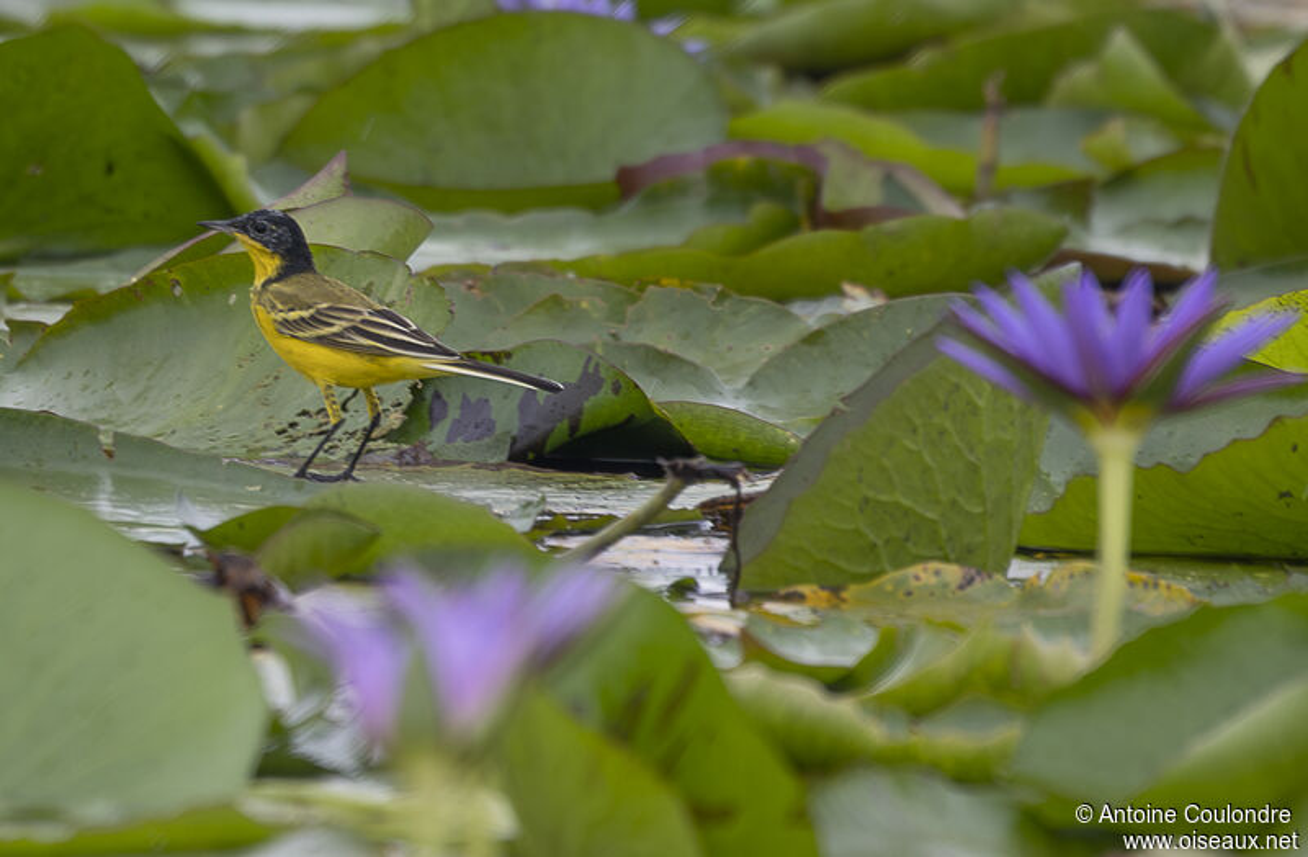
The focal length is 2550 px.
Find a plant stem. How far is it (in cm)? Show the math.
Location: (1112, 530)
Edges: (1104, 656), (1119, 426)
Apparent size = √((1119 - 1104)² + (656 - 426)²) = 230 px
Actual size ≈ 8.7 cm
Distance from the camera = focal length · actual size / apparent size = 2550 · 8.7 / 230 = 96.5 cm
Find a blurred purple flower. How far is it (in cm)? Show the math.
Location: (1112, 347)
Edges: (942, 341), (1302, 376)
Apparent size = √((1302 - 942)² + (376 - 341)²) = 362 px
Actual size ≈ 13.6 cm
Distance from the camera = focal length · actual size / apparent size = 2550 · 13.6 / 362 = 95.8 cm
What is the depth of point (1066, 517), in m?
1.374
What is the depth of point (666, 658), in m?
0.971
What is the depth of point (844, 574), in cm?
126.0
